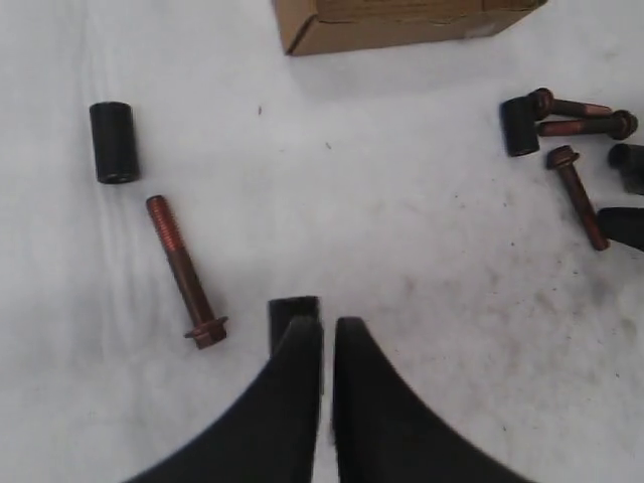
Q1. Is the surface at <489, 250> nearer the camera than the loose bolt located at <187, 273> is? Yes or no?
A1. no

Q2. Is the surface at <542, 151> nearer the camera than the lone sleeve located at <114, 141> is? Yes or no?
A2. no

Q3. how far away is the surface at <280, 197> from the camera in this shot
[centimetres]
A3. 26 centimetres

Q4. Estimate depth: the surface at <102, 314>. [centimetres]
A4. 22 centimetres

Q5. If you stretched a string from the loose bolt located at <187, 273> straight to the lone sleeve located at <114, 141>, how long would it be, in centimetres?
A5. 7 centimetres

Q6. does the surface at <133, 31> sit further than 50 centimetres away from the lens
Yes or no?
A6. no

